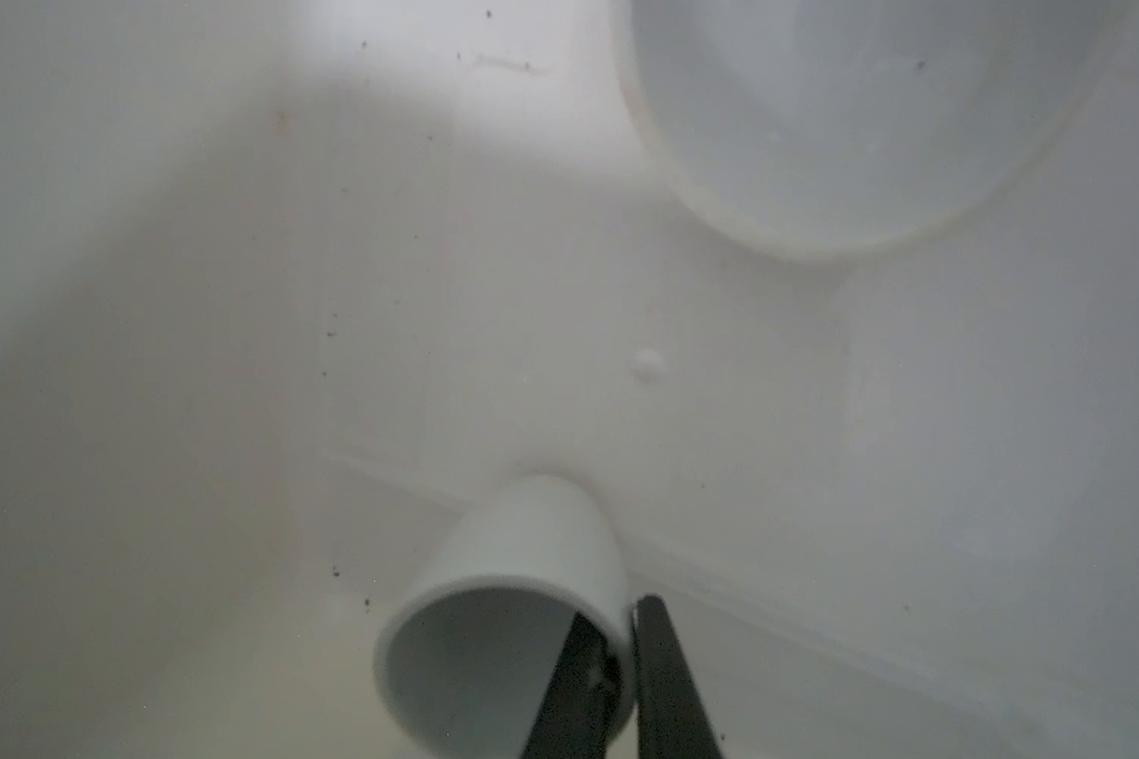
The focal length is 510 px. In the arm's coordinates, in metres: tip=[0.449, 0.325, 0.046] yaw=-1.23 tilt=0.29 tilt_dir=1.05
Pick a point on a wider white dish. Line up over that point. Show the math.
Wider white dish: at (865, 67)
Where the gripper would land: (641, 528)
Offset right in the image ≈ 0.038 m
Offset up in the image ≈ 0.092 m
Image right, in the arm's axes = (cos(yaw), sin(yaw)) = (cos(-1.23), sin(-1.23)) = (0.334, -0.942)
Image up, in the arm's axes = (-sin(yaw), cos(yaw)) = (0.942, 0.334)
Move = offset right × image right + offset up × image up = 0.038 × (0.334, -0.942) + 0.092 × (0.942, 0.334) = (0.099, -0.005) m
New position = tip + move = (0.449, 0.325) + (0.099, -0.005) = (0.548, 0.320) m
Length of the move = √(0.099² + (-0.005)²) = 0.099 m
Lined up to begin with (within 0.02 m)? 0.099 ≥ 0.02, so no
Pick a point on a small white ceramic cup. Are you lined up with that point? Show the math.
Small white ceramic cup: at (515, 552)
Where the gripper would land: (641, 528)
Offset right in the image ≈ -0.018 m
Offset up in the image ≈ 0.015 m, ignoring height (the point only appears below the landing spot because of the viewpoint)
Image right, in the arm's axes = (cos(yaw), sin(yaw)) = (cos(-1.23), sin(-1.23)) = (0.334, -0.942)
Image up, in the arm's axes = (-sin(yaw), cos(yaw)) = (0.942, 0.334)
Move = offset right × image right + offset up × image up = -0.018 × (0.334, -0.942) + 0.015 × (0.942, 0.334) = (0.008, 0.022) m
New position = tip + move = (0.449, 0.325) + (0.008, 0.022) = (0.457, 0.347) m
Length of the move = √(0.008² + 0.022²) = 0.023 m
Lined up (within 0.02 m)? 0.023 ≥ 0.02, so no
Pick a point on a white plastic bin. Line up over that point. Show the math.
White plastic bin: at (1024, 448)
Where the gripper would land: (641, 528)
Offset right in the image ≈ 0.075 m
Offset up in the image ≈ 0.027 m
Image right, in the arm's axes = (cos(yaw), sin(yaw)) = (cos(-1.23), sin(-1.23)) = (0.334, -0.942)
Image up, in the arm's axes = (-sin(yaw), cos(yaw)) = (0.942, 0.334)
Move = offset right × image right + offset up × image up = 0.075 × (0.334, -0.942) + 0.027 × (0.942, 0.334) = (0.050, -0.062) m
New position = tip + move = (0.449, 0.325) + (0.050, -0.062) = (0.499, 0.263) m
Length of the move = √(0.050² + (-0.062)²) = 0.080 m
Lined up to begin with (within 0.02 m)? 0.080 ≥ 0.02, so no
